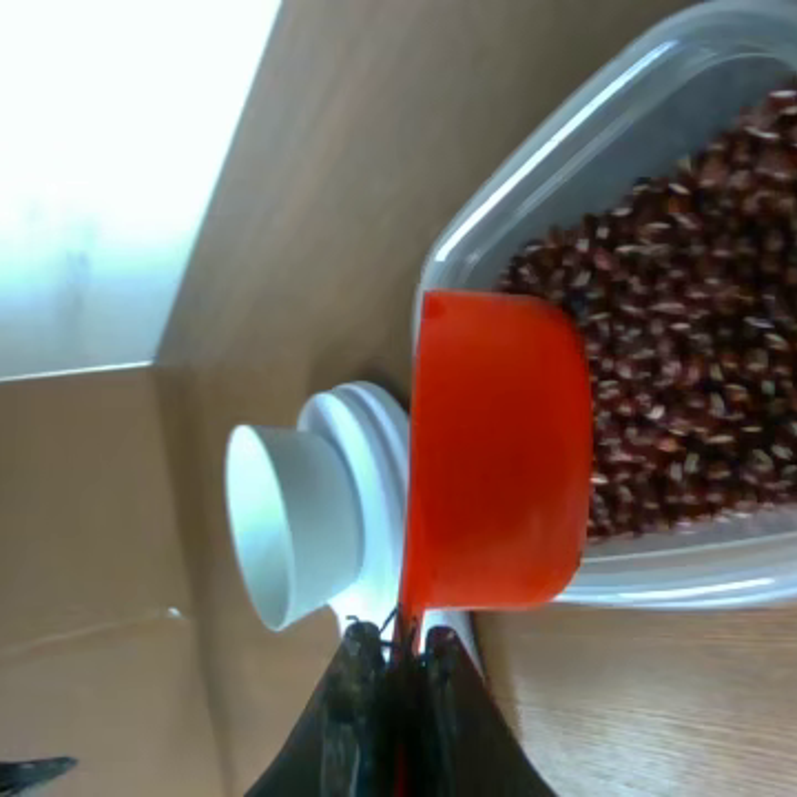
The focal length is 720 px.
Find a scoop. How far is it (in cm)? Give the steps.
Position in the image: (501, 401)
Edges: (491, 608), (509, 296)
Apparent span = sqrt((509 - 491)^2 + (608 - 296)^2) = 313 px
True span ≈ 4.6 cm
Depth = focal length * true span / apparent span = 720 * 4.6 / 313 = 10.6 cm
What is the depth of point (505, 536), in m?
0.10
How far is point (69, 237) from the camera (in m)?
0.79
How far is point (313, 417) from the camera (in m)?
0.44
